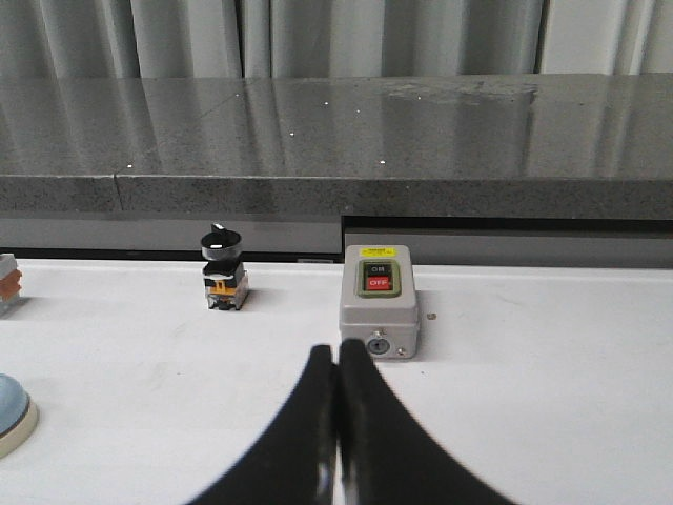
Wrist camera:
Comparing the point at (x=660, y=301) and the point at (x=270, y=381), the smaller distance from the camera belongs to the point at (x=270, y=381).
Of the two, the point at (x=453, y=404) and the point at (x=174, y=331), the one nearest the camera is the point at (x=453, y=404).
The camera sees the point at (x=203, y=81) at a depth of 103.7 centimeters.
The distance from the camera to the point at (x=238, y=158) comes out to 55.9 centimeters.
The camera sees the point at (x=497, y=458) at a depth of 31.4 centimeters.
